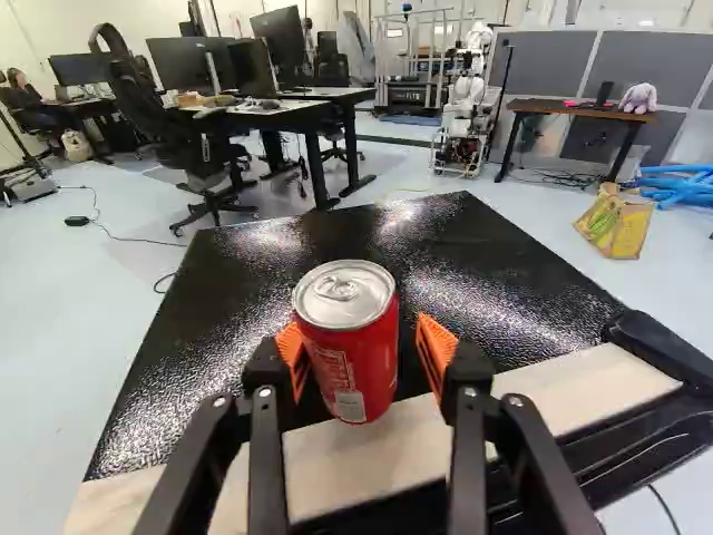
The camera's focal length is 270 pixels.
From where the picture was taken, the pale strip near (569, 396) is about one hundred ninety-six millimetres away.
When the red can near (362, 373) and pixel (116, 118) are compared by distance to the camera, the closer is the red can near (362, 373).
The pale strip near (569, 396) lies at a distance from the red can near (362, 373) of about one hundred sixty-five millimetres.
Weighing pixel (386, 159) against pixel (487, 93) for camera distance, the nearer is pixel (487, 93).
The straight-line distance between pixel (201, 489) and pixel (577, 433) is two hundred twenty-three millimetres.
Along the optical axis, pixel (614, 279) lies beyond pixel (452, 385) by one thousand three hundred fifty-nine millimetres.
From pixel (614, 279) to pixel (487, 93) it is two thousand one hundred seventy-nine millimetres.
